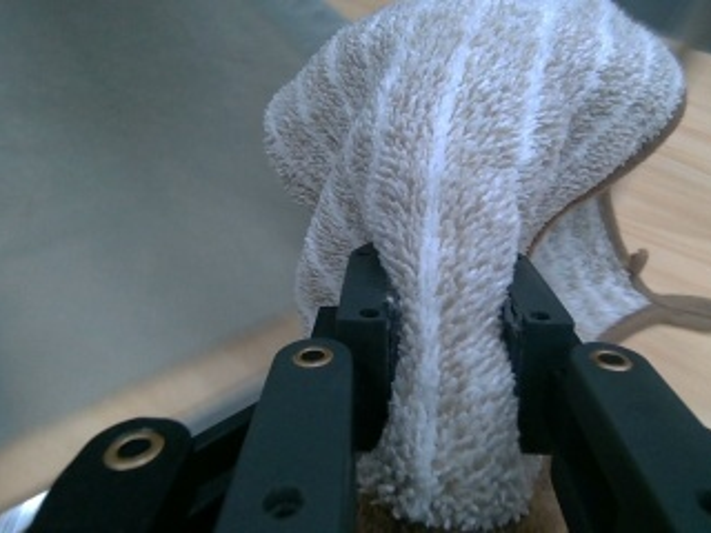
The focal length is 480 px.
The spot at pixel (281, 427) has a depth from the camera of 58 mm.
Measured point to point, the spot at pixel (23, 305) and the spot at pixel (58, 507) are 164 mm apart.
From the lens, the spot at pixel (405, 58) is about 96 mm away.
